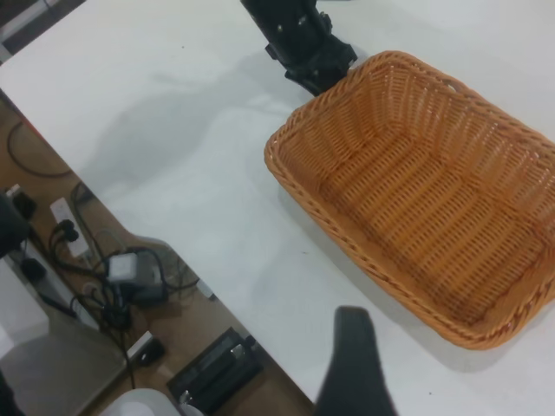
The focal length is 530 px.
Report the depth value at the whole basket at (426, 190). ~57.4 cm
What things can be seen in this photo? A brown woven basket and a black mechanical device are on a white table, with cables, power strips and other equipment on the brown floor below.
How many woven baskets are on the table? One
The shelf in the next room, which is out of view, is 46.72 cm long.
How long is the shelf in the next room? The shelf in the next room is 46.72 cm long.
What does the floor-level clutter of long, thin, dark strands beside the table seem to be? Electrical cables
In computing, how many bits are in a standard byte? Eight bits
